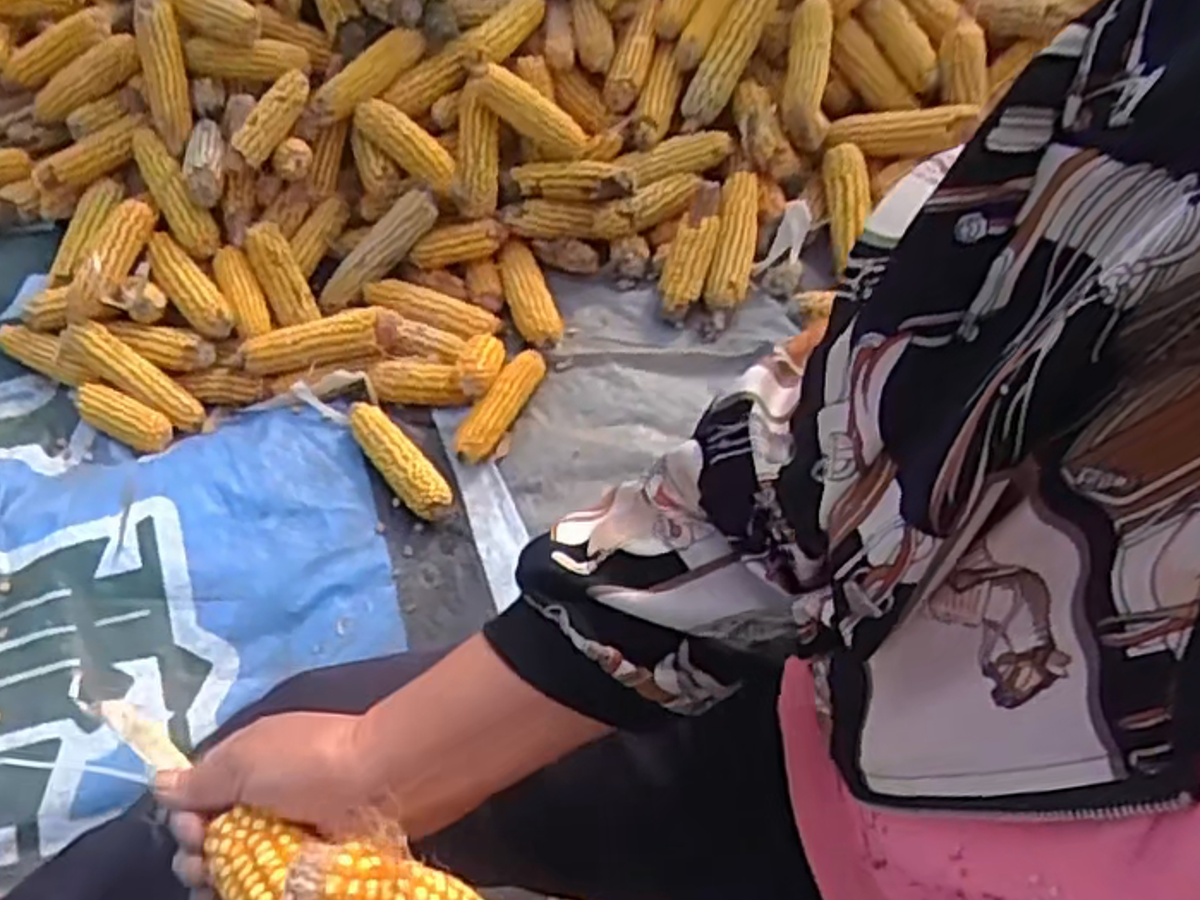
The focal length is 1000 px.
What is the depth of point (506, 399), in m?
1.161
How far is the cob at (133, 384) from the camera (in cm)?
119.7
